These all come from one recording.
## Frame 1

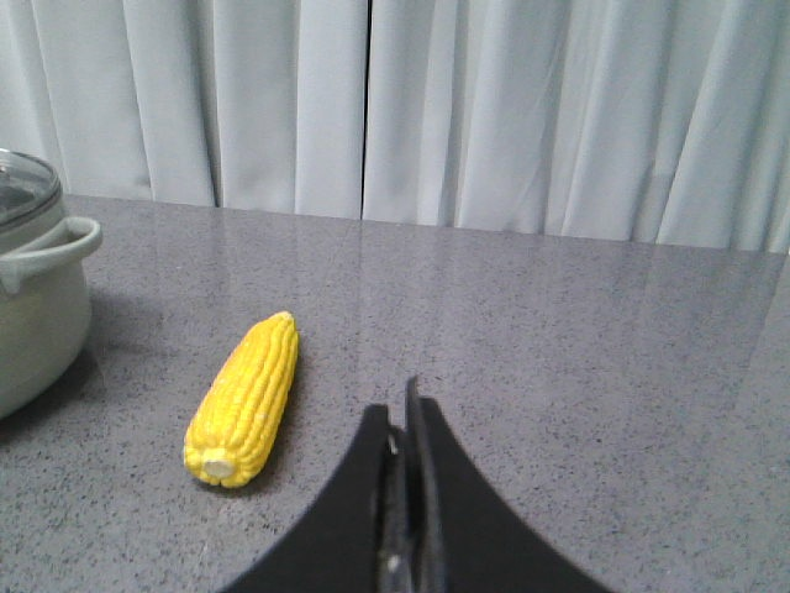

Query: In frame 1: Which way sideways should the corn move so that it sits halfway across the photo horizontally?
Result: Right
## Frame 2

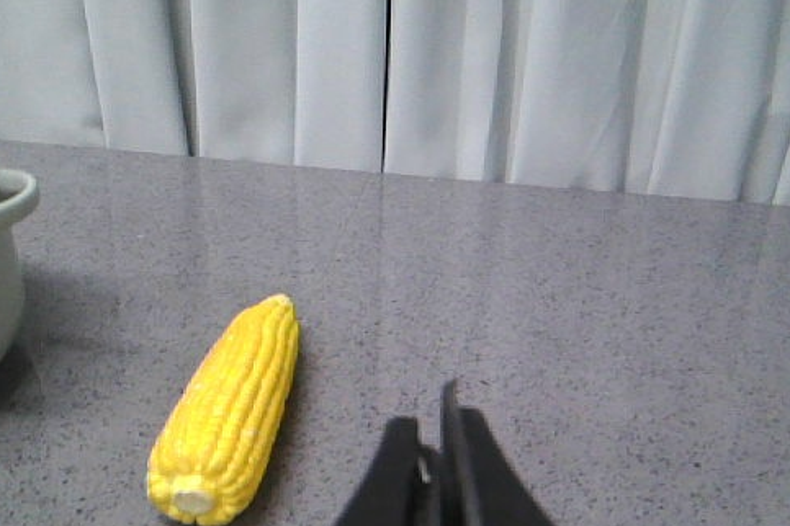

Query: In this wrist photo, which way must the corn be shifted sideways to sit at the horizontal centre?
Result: Right
